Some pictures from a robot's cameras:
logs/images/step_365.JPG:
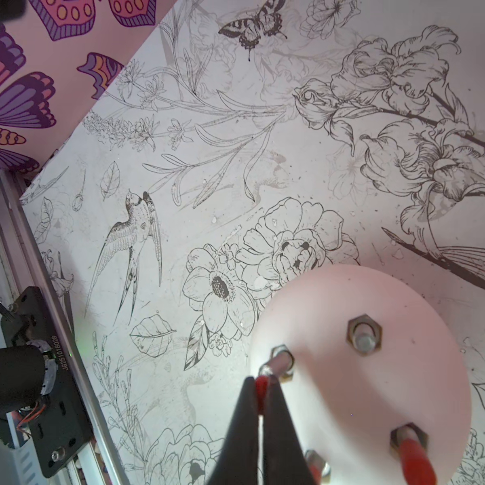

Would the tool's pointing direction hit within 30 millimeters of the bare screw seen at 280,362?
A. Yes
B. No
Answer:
A.
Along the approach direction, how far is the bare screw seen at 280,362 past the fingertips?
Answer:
22 millimeters
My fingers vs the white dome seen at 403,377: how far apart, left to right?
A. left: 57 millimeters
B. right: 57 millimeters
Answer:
B.
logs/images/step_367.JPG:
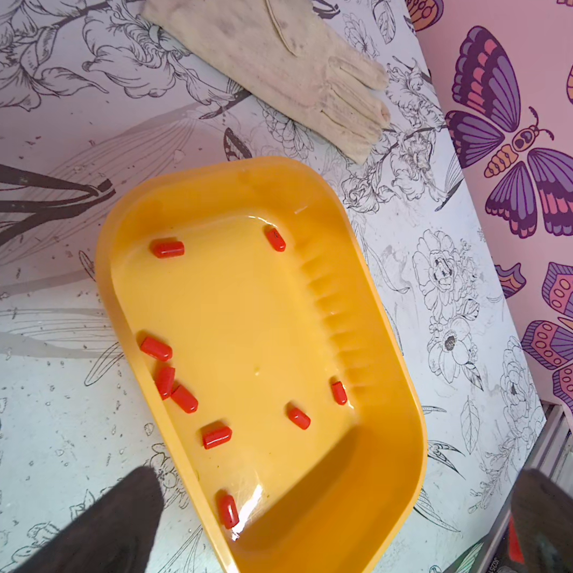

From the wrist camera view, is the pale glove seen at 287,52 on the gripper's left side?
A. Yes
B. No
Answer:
A.
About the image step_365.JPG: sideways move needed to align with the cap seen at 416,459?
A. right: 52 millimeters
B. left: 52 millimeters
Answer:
A.
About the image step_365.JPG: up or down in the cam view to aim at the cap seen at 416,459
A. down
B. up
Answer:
A.
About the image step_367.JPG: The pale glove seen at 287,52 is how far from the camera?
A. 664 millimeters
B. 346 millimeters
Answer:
B.
